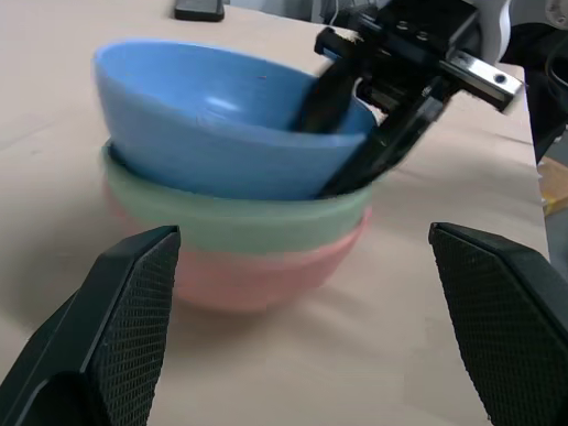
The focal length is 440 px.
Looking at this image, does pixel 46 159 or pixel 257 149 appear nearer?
pixel 257 149

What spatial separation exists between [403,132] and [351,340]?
0.105m

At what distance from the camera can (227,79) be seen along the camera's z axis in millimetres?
245

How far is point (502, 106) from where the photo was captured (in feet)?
0.600

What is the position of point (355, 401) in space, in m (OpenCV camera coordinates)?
(0.031, 0.083, 0.194)

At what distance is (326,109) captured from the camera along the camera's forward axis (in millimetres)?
209

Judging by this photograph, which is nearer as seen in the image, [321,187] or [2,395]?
[2,395]

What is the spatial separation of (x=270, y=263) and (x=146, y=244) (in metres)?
0.094

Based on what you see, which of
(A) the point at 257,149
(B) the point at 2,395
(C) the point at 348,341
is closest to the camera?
(B) the point at 2,395

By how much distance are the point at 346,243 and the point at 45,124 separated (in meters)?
0.284

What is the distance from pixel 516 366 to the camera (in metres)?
0.071

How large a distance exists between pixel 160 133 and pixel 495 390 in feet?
0.409

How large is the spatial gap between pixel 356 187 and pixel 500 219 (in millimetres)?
193

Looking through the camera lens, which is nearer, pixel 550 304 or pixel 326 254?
pixel 550 304

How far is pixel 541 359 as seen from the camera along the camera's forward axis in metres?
0.065

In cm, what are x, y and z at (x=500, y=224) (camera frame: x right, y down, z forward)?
(15.7, 0.8, 32.0)

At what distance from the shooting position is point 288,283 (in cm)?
19.2

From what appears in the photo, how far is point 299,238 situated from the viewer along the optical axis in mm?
172

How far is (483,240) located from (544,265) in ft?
0.038

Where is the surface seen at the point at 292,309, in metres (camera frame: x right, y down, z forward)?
(0.004, 0.051, 0.230)

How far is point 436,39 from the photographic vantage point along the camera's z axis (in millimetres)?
185

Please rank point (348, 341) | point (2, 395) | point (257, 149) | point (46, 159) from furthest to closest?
point (46, 159), point (348, 341), point (257, 149), point (2, 395)

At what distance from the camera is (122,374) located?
6.5 centimetres
